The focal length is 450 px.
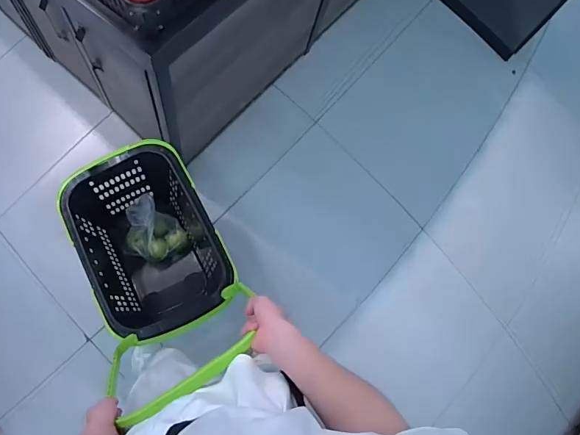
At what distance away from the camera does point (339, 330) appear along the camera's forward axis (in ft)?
5.64

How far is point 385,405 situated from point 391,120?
1420 millimetres

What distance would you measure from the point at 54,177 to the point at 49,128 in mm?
212

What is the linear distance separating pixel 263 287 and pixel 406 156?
765 mm

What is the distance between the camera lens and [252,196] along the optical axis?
5.646ft

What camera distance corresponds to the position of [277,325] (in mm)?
675

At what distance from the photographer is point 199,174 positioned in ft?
5.63

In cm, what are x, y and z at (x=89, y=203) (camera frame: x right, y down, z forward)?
(-58.8, -4.1, 124.0)

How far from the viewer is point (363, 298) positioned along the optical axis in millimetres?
1732

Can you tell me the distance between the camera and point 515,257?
5.672 feet

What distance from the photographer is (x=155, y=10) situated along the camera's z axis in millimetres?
741

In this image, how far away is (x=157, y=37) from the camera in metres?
0.81

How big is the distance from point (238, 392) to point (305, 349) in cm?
10.9

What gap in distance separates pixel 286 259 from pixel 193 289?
0.39 meters

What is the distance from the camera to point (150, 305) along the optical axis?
143.0 centimetres

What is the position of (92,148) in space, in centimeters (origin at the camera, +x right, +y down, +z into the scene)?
(-72.6, -26.1, 155.8)

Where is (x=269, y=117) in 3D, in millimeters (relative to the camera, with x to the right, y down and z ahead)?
(-73, -386, 1739)
